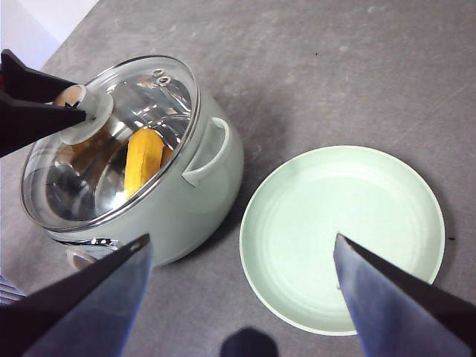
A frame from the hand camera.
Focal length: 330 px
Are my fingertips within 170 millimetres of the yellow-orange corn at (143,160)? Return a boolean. False
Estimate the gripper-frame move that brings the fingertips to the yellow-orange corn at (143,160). Left by 124 millimetres, down by 59 millimetres and forward by 284 millimetres
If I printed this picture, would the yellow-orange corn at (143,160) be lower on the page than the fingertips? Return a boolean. False
